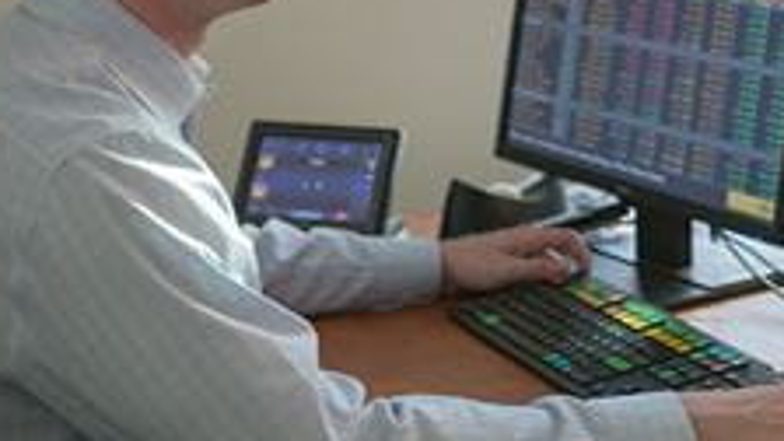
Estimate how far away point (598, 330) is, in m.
1.78
